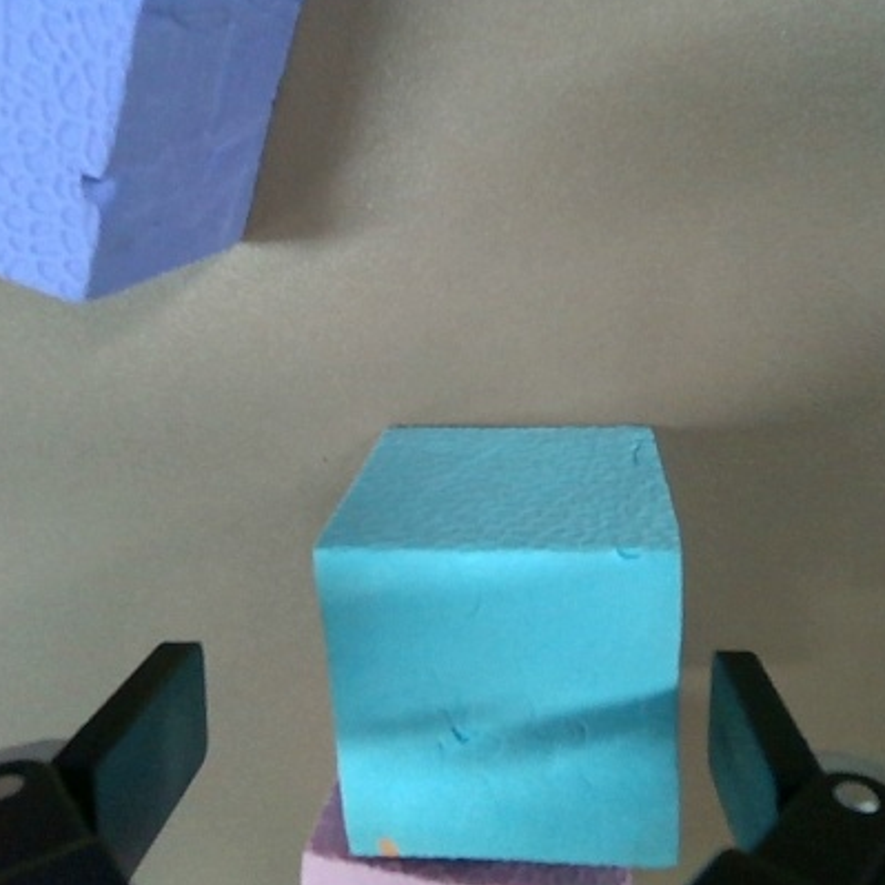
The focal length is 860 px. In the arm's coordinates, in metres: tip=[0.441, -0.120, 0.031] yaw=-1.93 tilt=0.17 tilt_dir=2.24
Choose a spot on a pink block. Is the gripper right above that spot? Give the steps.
Pink block: at (320, 859)
Going straight down, the gripper lands at: (458, 693)
Gap right in the image ≈ -0.024 m
Gap up in the image ≈ -0.023 m
Image right, in the arm's axes = (cos(yaw), sin(yaw)) = (cos(-1.93), sin(-1.93)) = (-0.352, -0.936)
Image up, in the arm's axes = (-sin(yaw), cos(yaw)) = (0.936, -0.352)
Move = gap right × image right + gap up × image up = -0.024 × (-0.352, -0.936) + (-0.023) × (0.936, -0.352) = (-0.013, 0.031) m
New position = tip + move = (0.441, -0.120) + (-0.013, 0.031) = (0.428, -0.089) m
Length of the move = √((-0.013)² + 0.031²) = 0.034 m
Lined up (within 0.02 m)? 0.034 ≥ 0.02, so no
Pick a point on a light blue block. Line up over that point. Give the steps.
Light blue block: at (497, 568)
Going straight down, the gripper lands at: (458, 693)
Gap right in the image ≈ 0.011 m
Gap up in the image ≈ 0.037 m
Image right, in the arm's axes = (cos(yaw), sin(yaw)) = (cos(-1.93), sin(-1.93)) = (-0.352, -0.936)
Image up, in the arm's axes = (-sin(yaw), cos(yaw)) = (0.936, -0.352)
Move = gap right × image right + gap up × image up = 0.011 × (-0.352, -0.936) + 0.037 × (0.936, -0.352) = (0.031, -0.023) m
New position = tip + move = (0.441, -0.120) + (0.031, -0.023) = (0.472, -0.143) m
Length of the move = √(0.031² + (-0.023)²) = 0.039 m
Lined up to begin with (within 0.02 m)? 0.039 ≥ 0.02, so no
